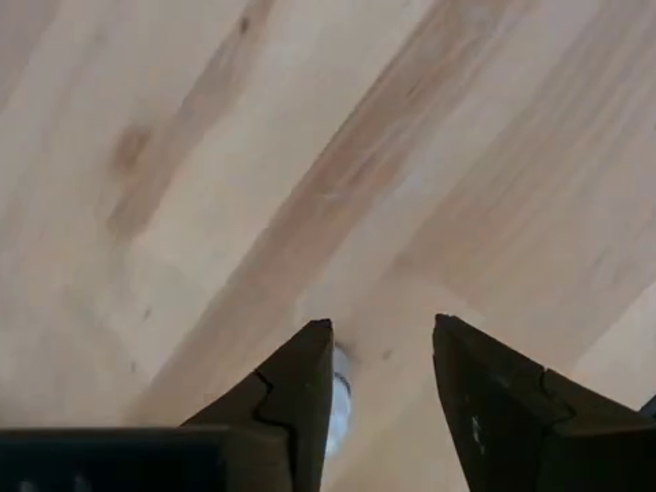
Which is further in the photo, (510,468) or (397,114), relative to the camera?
(397,114)

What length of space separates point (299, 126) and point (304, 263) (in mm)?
52

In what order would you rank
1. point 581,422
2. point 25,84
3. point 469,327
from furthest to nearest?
point 25,84 > point 469,327 > point 581,422

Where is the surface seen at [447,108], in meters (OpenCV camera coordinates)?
(0.043, -0.050, 0.160)

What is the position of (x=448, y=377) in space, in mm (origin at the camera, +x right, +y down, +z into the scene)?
(26, 28, 92)

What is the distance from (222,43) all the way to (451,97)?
0.082m

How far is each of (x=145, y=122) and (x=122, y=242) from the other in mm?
47

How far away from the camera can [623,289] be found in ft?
0.603

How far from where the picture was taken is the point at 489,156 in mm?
165

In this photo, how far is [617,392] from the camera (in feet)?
0.657

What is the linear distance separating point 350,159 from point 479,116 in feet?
0.162

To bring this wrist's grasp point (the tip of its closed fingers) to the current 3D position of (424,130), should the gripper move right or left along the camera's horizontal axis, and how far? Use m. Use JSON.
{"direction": "right", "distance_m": 0.023}

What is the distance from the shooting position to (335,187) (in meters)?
0.168

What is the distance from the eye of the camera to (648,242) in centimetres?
17.7

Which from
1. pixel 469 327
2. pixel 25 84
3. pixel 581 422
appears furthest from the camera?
pixel 25 84

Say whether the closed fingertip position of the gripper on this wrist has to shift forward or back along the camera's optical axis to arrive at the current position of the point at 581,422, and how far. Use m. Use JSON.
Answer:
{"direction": "back", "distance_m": 0.053}

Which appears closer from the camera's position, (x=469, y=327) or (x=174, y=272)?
(x=469, y=327)

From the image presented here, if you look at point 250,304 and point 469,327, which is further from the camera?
point 250,304

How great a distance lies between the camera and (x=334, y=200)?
0.169 meters

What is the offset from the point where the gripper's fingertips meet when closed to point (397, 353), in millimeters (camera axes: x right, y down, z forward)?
(17, 26, 82)

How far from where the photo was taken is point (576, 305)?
18.6 cm

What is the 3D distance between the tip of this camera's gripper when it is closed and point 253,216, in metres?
0.080

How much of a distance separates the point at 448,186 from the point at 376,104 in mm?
41

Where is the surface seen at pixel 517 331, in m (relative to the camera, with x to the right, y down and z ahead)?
(0.082, 0.037, 0.189)

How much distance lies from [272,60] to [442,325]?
107 millimetres

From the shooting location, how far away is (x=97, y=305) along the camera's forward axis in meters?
0.180

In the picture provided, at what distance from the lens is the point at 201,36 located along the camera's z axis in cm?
14.8
